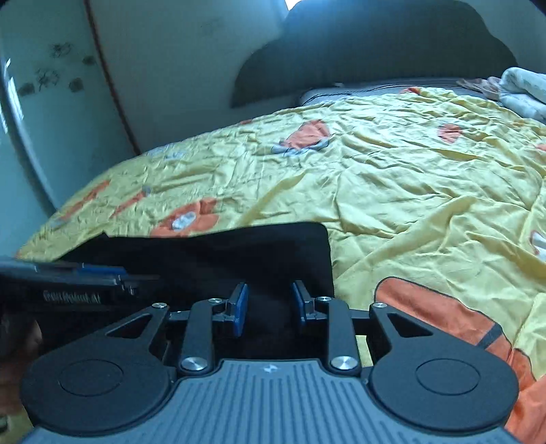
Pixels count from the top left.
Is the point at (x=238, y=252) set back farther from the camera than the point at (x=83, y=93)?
Nope

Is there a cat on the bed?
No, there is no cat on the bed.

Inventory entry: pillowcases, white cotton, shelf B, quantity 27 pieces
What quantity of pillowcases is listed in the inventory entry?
27 pieces

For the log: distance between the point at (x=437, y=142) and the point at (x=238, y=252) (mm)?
332 mm

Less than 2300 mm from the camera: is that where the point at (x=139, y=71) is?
Yep

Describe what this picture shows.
A black gripper is in front of a folded piece of black fabric lying on a bed with a pale yellow patterned sheet.

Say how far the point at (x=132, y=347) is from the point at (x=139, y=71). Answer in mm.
1731 mm

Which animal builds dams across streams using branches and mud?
Beavers build dams across streams using branches and mud.

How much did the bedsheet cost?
I can't tell the price of the bedsheet from the photo.

